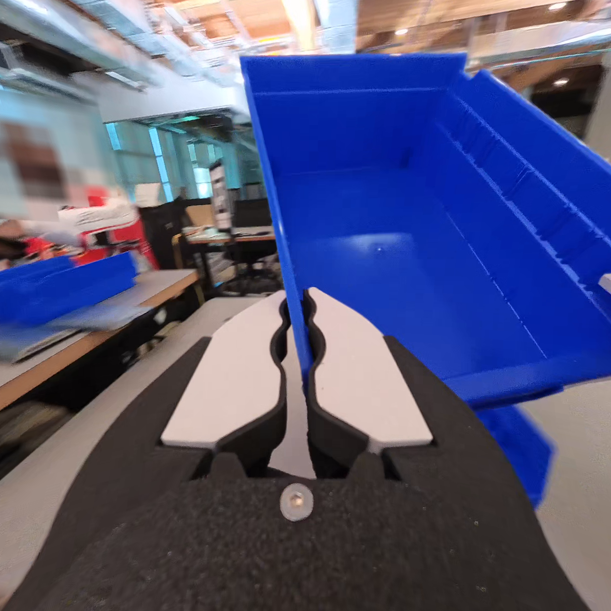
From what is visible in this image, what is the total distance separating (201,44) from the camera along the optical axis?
399.1 centimetres

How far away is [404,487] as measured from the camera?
5.1cm

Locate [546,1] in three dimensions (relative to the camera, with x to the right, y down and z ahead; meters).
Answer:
(3.132, -3.954, 3.756)

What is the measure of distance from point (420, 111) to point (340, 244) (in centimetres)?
16.9

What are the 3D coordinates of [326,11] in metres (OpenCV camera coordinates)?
(0.195, -2.911, 2.810)

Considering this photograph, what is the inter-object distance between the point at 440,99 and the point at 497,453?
0.341 meters

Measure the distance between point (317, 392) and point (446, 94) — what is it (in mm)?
338

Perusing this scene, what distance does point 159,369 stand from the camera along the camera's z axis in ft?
1.888

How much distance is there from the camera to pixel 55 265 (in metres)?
0.773

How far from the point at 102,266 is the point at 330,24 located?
3.775 meters

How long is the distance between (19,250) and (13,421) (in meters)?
1.222

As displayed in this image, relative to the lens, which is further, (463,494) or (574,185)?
(574,185)

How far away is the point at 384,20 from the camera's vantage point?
3986 millimetres

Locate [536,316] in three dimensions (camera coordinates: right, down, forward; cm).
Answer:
(17.7, 0.9, 21.4)

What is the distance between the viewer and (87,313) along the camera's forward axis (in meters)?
0.588

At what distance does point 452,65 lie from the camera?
263 millimetres

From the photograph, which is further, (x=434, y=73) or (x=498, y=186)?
(x=434, y=73)

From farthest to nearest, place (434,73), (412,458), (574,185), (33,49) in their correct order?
1. (33,49)
2. (434,73)
3. (574,185)
4. (412,458)

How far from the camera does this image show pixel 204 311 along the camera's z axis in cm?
85.2

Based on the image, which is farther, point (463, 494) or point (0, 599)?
point (0, 599)

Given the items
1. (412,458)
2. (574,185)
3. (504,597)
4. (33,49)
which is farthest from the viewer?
(33,49)

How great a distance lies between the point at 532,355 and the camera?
0.210 meters

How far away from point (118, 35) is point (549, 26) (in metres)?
5.901
